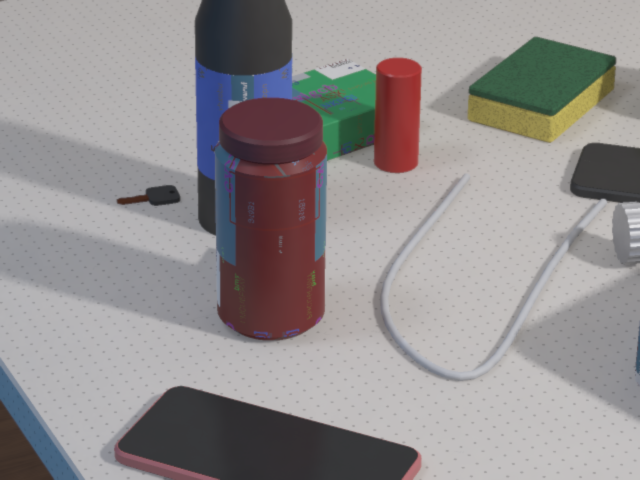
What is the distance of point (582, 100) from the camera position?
154.3cm

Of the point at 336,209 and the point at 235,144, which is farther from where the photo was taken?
the point at 336,209

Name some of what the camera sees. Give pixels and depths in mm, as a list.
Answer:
- jar (270, 218): 1246 mm
- sponge (541, 89): 1531 mm

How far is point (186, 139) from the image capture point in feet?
4.98

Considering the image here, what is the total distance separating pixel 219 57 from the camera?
133.7 centimetres

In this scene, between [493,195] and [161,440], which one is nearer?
[161,440]

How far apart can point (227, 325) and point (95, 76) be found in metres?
0.37

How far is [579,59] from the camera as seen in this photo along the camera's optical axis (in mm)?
1574

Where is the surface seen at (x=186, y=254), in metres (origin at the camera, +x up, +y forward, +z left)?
(-0.009, 1.380, 0.083)

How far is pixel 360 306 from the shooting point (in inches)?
52.29

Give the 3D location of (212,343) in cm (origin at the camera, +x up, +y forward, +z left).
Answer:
(-6.0, 129.0, 6.3)

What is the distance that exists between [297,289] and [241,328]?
4.2 centimetres

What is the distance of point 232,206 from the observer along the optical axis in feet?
4.11

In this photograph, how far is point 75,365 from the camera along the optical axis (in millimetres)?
1268

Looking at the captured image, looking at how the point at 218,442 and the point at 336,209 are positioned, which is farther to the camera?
the point at 336,209

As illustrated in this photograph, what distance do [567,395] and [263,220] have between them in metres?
0.20

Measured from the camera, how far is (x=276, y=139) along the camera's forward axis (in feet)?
4.03

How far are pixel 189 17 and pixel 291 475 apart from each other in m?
0.62
